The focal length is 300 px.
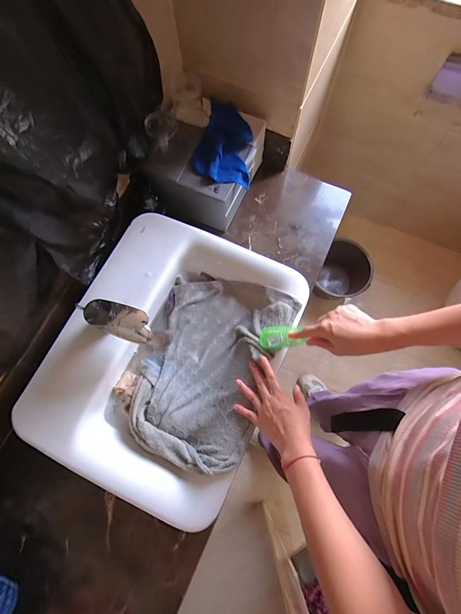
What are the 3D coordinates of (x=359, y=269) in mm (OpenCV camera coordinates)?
(600, -176, 1375)

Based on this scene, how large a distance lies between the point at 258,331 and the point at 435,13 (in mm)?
896

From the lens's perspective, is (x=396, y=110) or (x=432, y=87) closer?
(x=432, y=87)

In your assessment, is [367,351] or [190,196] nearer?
[367,351]

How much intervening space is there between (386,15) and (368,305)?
1.05m

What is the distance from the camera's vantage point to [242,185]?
697mm

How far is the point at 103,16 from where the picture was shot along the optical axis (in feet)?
1.43

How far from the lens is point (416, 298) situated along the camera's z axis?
4.680 ft

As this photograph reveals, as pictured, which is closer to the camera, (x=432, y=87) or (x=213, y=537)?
(x=432, y=87)

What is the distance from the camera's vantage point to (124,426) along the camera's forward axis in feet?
2.00

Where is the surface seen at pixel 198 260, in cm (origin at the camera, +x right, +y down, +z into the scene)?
(-7.5, -10.8, 69.0)

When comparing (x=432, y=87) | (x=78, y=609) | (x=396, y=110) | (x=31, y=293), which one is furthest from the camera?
(x=396, y=110)

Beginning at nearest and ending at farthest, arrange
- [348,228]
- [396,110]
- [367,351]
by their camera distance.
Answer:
[367,351] → [396,110] → [348,228]

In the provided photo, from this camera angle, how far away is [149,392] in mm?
613

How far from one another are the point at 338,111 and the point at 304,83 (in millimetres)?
605

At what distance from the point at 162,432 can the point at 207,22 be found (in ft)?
2.67

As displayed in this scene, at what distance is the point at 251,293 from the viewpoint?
2.234 ft

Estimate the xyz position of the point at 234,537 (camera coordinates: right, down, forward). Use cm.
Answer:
(1.3, 82.4, 105.5)

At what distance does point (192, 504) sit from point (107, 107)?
712 millimetres

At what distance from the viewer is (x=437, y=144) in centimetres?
100.8

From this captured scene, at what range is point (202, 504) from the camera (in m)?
0.54

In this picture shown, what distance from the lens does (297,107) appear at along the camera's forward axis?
2.197 ft

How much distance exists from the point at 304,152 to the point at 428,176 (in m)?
0.50
